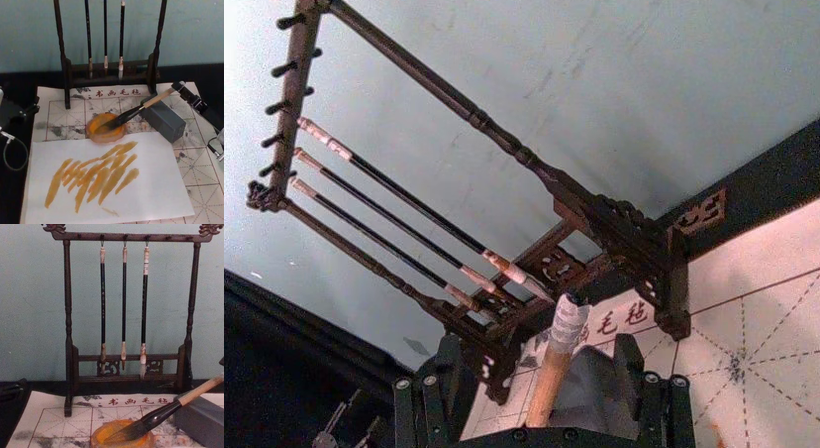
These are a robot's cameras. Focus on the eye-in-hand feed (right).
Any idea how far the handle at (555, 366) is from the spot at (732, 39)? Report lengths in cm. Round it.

26 cm or so.

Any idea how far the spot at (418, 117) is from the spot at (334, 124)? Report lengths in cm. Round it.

13 cm or so.

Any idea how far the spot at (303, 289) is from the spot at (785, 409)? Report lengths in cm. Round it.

95 cm or so.

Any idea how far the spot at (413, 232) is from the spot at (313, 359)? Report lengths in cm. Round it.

78 cm or so.

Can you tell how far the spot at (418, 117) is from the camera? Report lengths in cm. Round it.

The camera is 43 cm from the spot at (418, 117).

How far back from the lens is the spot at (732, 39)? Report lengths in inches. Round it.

Maybe 11 in.

